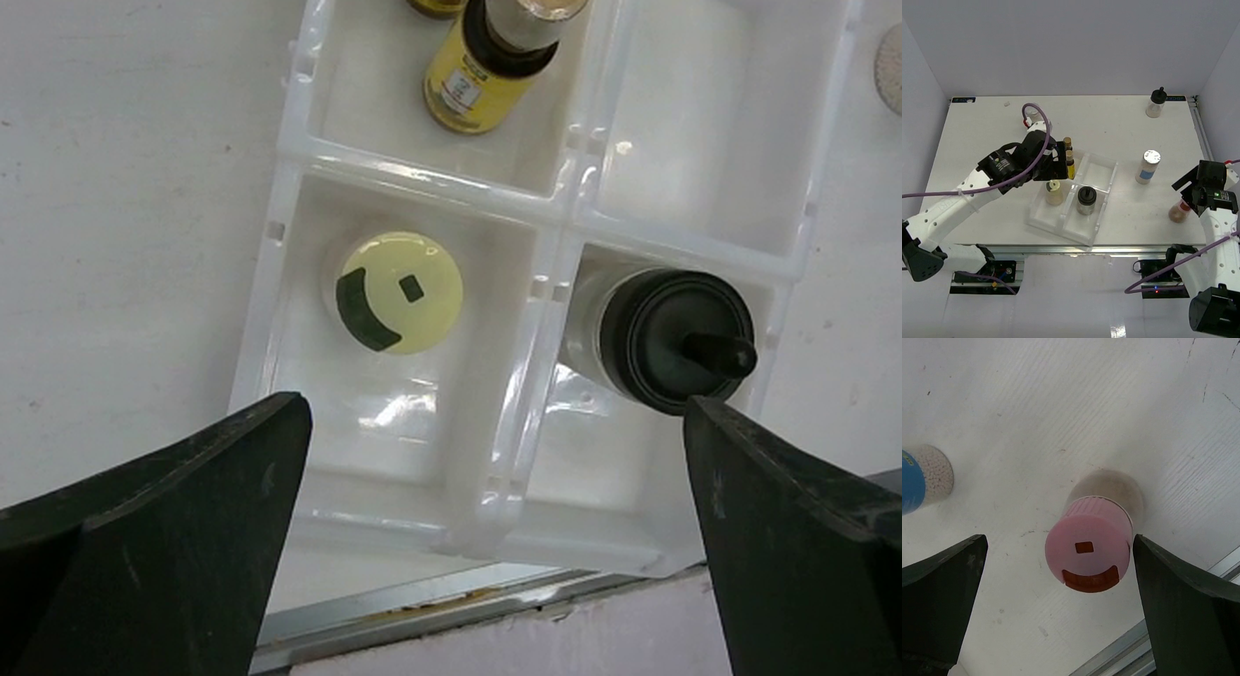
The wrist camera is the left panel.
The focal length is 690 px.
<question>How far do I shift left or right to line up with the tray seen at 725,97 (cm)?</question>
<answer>Looks like 12.2 centimeters to the right.</answer>
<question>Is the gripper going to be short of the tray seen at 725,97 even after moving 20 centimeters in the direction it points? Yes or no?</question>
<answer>Yes</answer>
